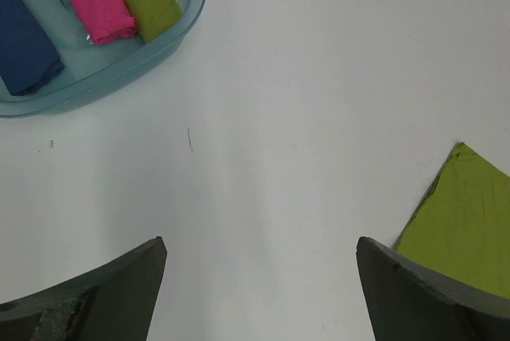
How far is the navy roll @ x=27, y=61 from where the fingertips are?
Estimated at 32.4 cm.
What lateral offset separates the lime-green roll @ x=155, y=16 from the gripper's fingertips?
10.5 cm to the left or so.
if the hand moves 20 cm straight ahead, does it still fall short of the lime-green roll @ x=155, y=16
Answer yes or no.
yes
